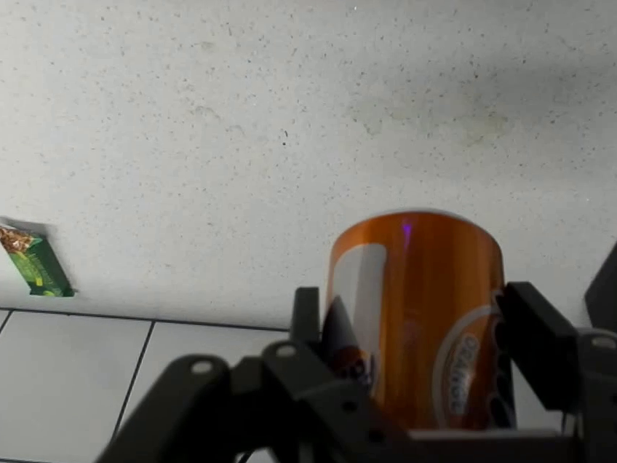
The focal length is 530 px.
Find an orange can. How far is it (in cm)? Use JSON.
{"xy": [427, 276], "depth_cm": 14.9}
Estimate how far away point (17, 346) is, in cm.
69.0
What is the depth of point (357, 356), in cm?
14.3
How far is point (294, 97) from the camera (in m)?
0.437
